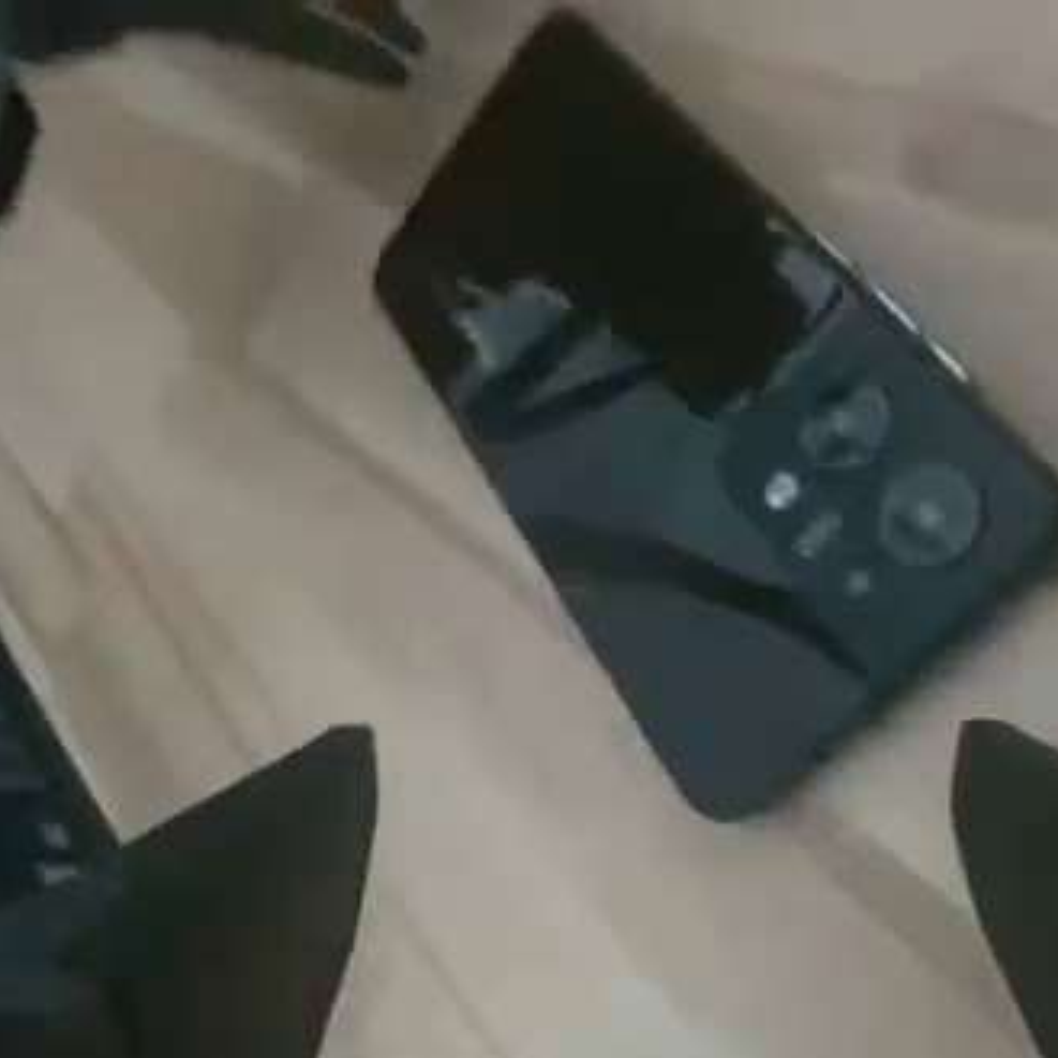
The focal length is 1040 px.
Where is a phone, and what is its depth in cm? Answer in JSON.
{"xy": [786, 509], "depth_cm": 16.1}
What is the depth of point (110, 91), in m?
0.35
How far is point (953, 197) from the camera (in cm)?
15.3
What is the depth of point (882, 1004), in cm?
14.7
